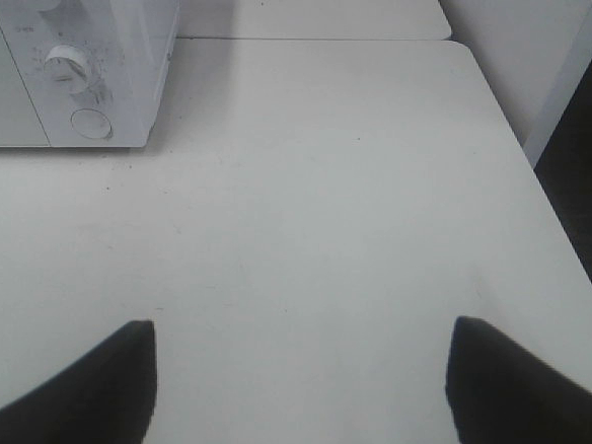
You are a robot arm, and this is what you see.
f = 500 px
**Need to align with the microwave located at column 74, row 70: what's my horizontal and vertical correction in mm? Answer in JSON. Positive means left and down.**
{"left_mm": 183, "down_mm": -39}

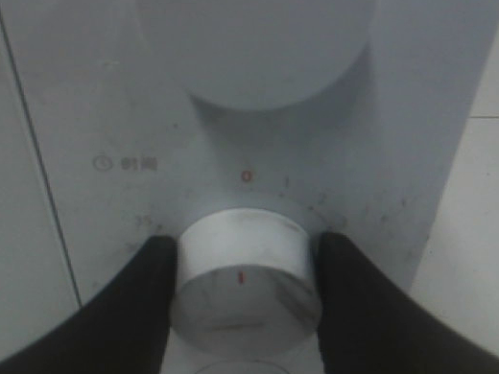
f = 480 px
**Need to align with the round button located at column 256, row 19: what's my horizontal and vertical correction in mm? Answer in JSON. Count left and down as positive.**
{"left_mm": -2, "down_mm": -64}

